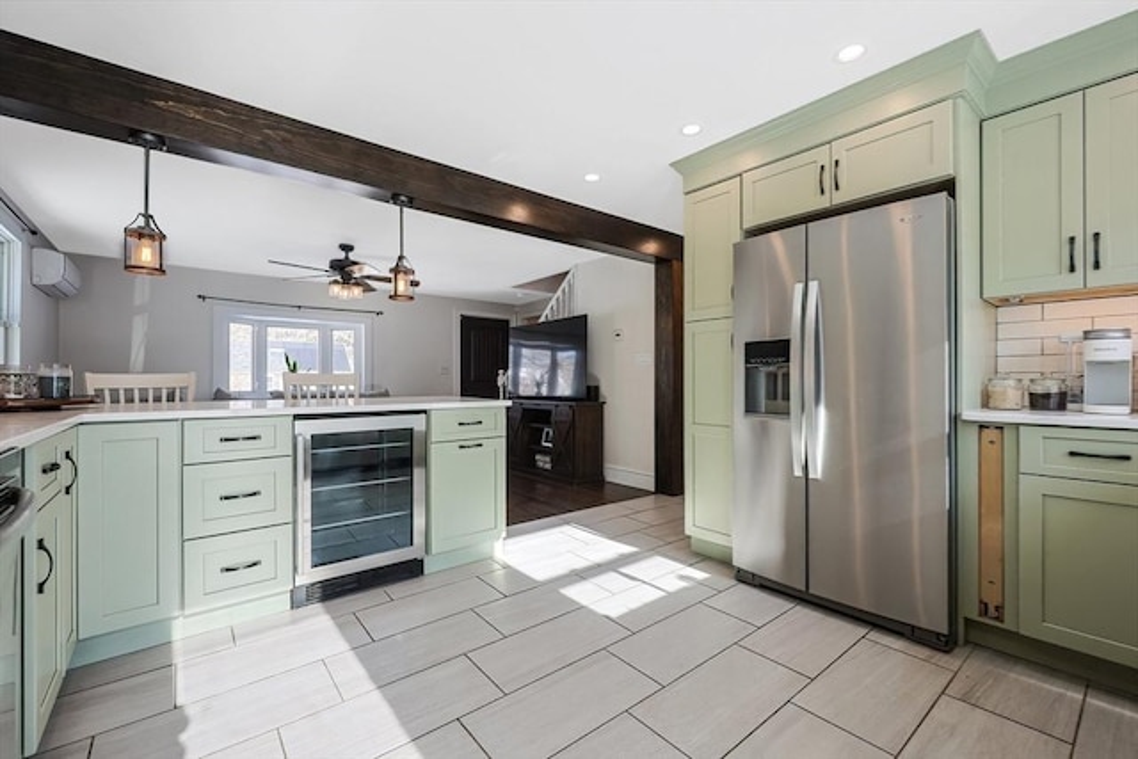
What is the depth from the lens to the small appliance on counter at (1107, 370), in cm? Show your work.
Edges: (1107, 328), (1107, 413)
Physical span across the view ~ 32.4 cm
Span in the image = 413 - 328 = 85 px
Focal length ~ 490 px
Distance from the camera = focal length * physical span / span in the image = 490 * 32.4 / 85 = 186.8 cm
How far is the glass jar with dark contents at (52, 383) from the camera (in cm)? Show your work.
Edges: (54, 363), (54, 399)
Physical span across the view ~ 15.6 cm
Span in the image = 399 - 363 = 36 px
Distance from the camera = focal length * physical span / span in the image = 490 * 15.6 / 36 = 212.3 cm
